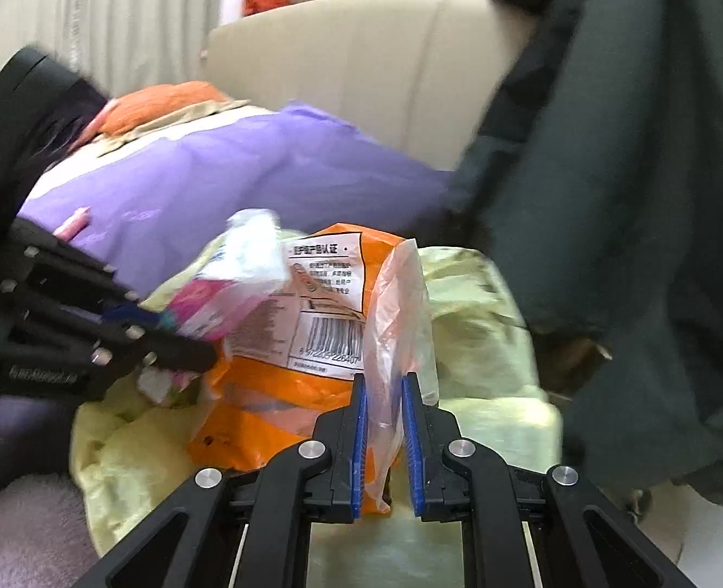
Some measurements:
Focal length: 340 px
Q: Give me the range from the camera to the cream headboard at (361, 66). Answer in a sentence.
A: Its depth is about 57.5 centimeters.
Q: Can you tell how far the surface at (176, 208) is from the camera? Tell me briefly.
A: 36.4 centimeters or so.
Q: Does the camera see the surface at (167, 327) at a greater distance than the surface at (101, 355)?
A: Yes
Q: Let me know the depth of the surface at (444, 226). Answer in a sentence.
A: That's 41.5 centimeters.
Q: Along the viewing direction, how far away is the surface at (361, 482)? Answer in a sentence.
A: I'd estimate 7.3 centimeters.
